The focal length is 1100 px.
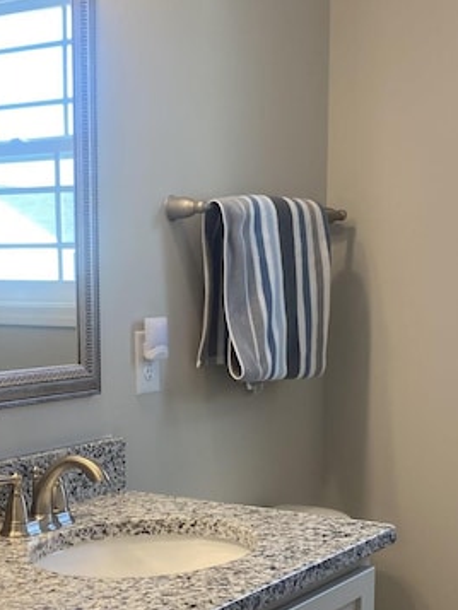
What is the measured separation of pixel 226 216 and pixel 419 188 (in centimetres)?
64

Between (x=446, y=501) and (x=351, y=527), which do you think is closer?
(x=351, y=527)

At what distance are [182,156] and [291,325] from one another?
0.43 meters

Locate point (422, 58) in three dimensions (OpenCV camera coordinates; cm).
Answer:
(43, -55, 266)

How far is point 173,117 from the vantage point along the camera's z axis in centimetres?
220

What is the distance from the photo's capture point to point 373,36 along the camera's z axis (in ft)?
8.94

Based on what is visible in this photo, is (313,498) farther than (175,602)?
Yes

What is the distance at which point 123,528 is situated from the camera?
180 centimetres

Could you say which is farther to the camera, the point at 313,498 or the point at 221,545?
the point at 313,498

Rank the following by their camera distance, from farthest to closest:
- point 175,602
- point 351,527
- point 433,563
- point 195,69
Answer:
point 433,563, point 195,69, point 351,527, point 175,602

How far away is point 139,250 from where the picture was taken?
83.3 inches

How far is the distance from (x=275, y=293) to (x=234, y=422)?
0.31m

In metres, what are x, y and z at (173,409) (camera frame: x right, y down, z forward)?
(-0.11, 0.21, 2.22)

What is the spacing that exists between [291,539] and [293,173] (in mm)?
1170

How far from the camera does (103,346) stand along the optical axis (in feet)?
6.64

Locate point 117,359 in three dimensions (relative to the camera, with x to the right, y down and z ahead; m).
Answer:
(-0.21, 0.10, 2.07)

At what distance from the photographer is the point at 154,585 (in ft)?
4.65

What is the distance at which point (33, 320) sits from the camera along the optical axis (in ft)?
6.19

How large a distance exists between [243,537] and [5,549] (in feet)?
1.24

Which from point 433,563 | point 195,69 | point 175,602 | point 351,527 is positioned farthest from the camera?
point 433,563

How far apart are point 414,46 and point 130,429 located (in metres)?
1.16

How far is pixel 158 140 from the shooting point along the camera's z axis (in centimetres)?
216

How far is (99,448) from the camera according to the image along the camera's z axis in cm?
197
